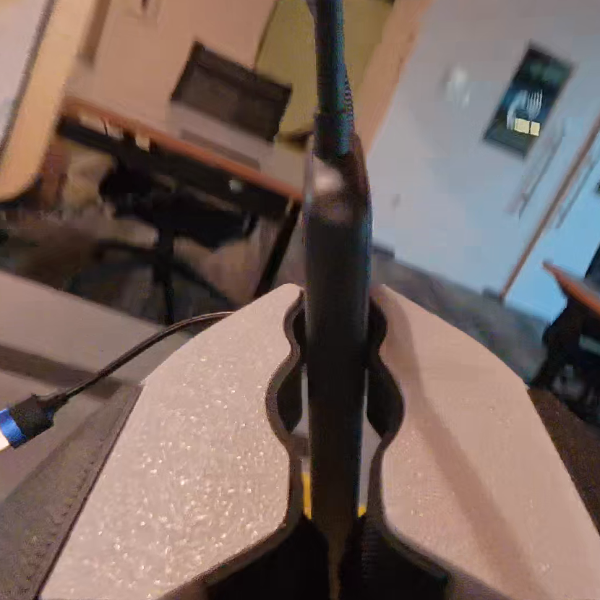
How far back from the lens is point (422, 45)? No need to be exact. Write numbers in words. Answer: four hundred forty-nine centimetres
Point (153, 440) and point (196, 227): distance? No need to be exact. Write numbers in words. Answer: two hundred six centimetres
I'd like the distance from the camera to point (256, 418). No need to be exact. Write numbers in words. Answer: nine centimetres
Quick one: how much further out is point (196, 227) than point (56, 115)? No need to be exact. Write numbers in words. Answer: one hundred fifty-eight centimetres
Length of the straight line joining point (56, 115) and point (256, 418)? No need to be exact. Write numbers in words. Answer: fifty-one centimetres
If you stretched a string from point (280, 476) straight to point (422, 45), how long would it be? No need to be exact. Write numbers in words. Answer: four hundred ninety-one centimetres
